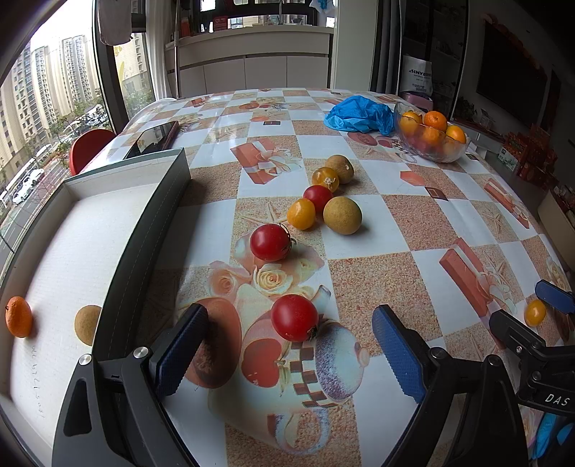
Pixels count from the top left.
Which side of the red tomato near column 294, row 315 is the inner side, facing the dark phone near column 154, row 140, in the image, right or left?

Left.

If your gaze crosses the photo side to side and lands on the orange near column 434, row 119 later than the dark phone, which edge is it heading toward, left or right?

Right.

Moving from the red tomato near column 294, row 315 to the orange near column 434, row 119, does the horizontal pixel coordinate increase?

Yes.

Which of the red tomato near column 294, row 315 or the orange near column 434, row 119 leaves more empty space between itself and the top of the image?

The red tomato.

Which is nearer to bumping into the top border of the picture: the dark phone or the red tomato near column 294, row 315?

The dark phone.

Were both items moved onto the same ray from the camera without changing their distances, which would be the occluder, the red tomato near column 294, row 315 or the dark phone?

The red tomato.

